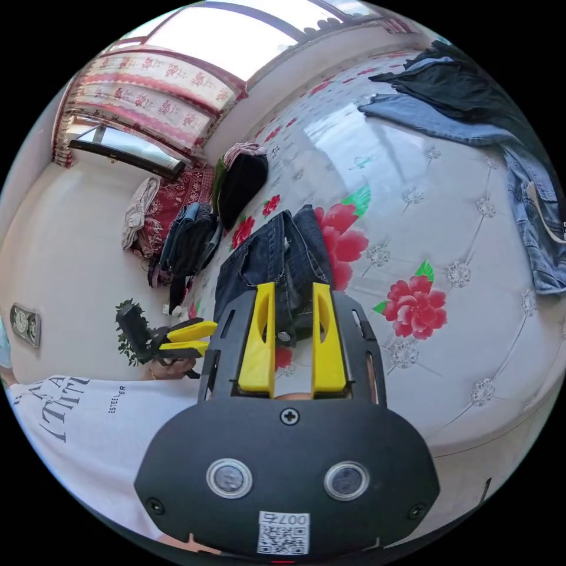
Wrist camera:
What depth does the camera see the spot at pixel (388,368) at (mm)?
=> around 188 millimetres
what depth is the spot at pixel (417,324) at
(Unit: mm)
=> around 176 millimetres
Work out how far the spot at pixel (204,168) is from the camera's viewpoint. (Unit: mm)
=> around 1579 millimetres
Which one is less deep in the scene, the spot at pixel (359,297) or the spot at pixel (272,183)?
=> the spot at pixel (359,297)
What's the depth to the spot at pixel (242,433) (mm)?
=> around 40 millimetres
